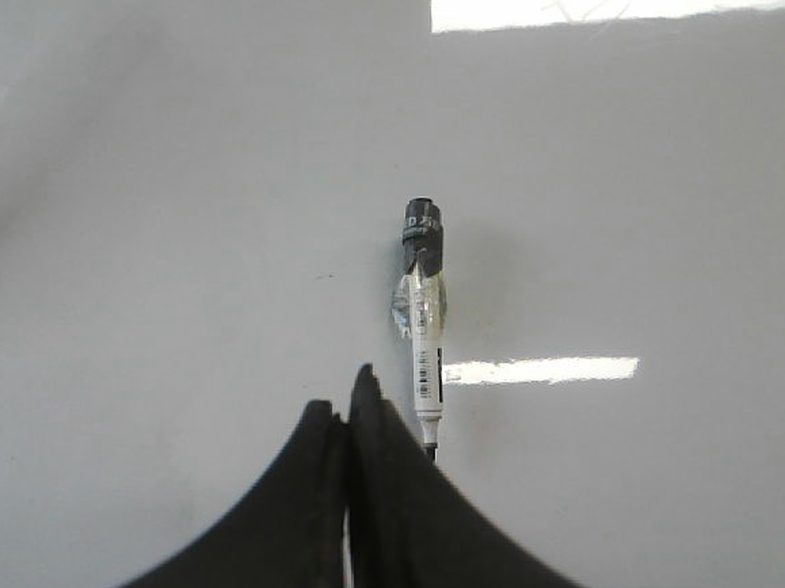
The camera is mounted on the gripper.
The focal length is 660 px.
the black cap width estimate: 0.8 inches
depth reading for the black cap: 13.4 inches
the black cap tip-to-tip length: 1.4 inches
